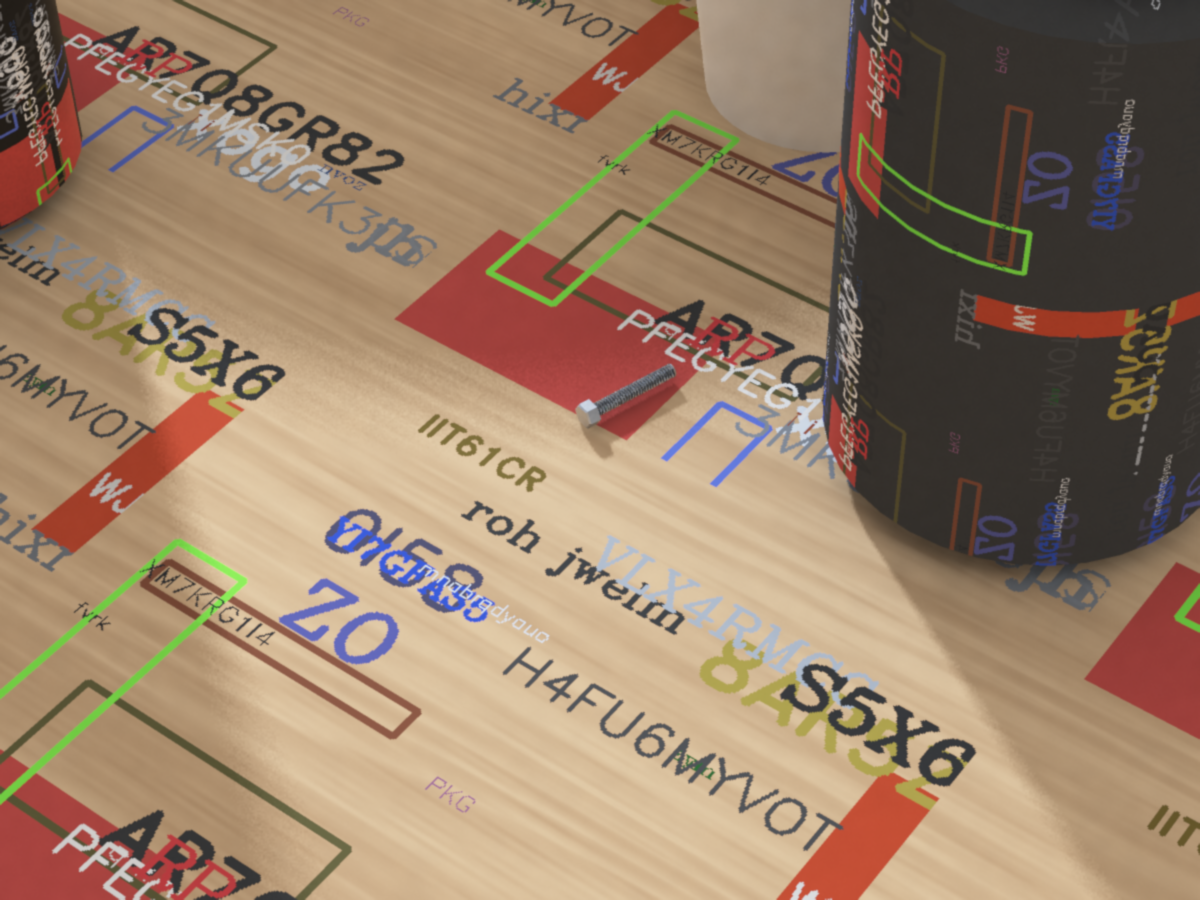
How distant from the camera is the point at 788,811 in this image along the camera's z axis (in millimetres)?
440

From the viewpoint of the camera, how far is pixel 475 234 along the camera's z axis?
1.794 feet

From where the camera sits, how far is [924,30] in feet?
1.320

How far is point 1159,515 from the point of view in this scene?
470 mm

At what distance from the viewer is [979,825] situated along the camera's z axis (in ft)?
1.437

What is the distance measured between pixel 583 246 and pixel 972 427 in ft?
0.401

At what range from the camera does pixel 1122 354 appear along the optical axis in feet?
1.423

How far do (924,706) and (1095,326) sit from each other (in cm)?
7.6

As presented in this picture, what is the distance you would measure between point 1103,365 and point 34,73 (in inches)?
9.08

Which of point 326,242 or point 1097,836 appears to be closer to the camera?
point 1097,836

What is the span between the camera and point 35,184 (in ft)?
1.778

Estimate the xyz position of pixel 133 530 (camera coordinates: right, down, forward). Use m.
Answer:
(-0.089, 0.015, 0.488)

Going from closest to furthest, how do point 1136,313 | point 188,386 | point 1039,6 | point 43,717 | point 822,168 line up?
point 1039,6 < point 1136,313 < point 43,717 < point 188,386 < point 822,168

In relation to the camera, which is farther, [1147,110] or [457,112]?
[457,112]

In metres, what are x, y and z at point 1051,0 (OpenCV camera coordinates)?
(0.068, -0.068, 0.388)

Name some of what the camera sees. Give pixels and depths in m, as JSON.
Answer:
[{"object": "bolt", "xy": [621, 396], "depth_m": 0.507}]

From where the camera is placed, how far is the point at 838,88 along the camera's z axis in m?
0.550

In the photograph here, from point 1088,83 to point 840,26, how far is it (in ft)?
0.488
